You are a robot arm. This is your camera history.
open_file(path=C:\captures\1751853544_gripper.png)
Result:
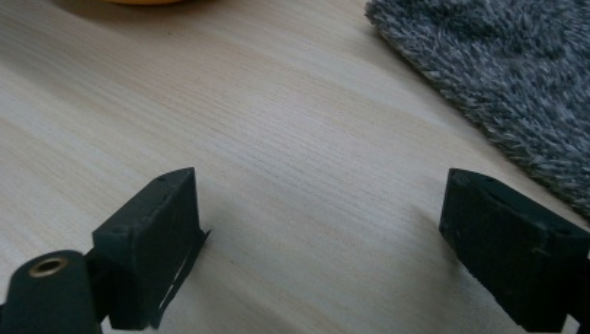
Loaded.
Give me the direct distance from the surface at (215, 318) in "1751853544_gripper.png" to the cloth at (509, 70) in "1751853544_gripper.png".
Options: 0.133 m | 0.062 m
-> 0.133 m
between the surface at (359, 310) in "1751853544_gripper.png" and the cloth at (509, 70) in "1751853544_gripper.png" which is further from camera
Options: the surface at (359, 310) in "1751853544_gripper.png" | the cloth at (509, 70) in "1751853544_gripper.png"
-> the cloth at (509, 70) in "1751853544_gripper.png"
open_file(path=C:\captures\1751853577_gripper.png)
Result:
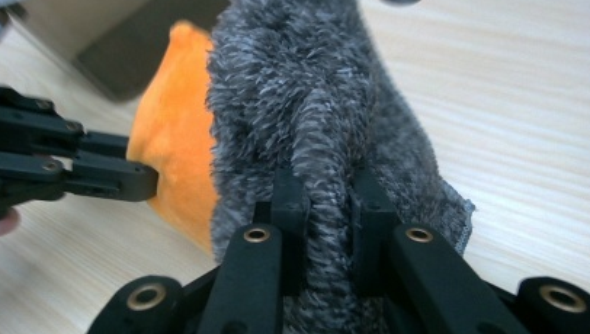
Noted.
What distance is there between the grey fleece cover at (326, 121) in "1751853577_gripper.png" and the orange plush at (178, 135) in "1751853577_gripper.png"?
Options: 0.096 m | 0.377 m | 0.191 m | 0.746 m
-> 0.096 m
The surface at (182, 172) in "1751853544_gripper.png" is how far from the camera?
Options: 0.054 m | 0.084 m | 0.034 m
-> 0.084 m
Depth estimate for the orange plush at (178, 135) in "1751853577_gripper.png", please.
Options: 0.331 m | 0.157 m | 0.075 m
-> 0.157 m
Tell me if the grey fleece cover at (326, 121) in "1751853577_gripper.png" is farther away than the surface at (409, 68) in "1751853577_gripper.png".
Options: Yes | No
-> No
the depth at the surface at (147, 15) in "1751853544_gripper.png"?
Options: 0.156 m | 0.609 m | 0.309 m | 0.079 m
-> 0.156 m
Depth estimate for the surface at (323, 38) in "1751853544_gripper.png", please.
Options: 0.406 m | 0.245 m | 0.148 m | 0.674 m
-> 0.148 m
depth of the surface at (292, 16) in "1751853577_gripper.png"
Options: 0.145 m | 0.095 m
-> 0.095 m
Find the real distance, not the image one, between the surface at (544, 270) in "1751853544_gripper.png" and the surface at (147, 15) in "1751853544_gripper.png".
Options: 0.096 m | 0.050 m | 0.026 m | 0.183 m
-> 0.183 m
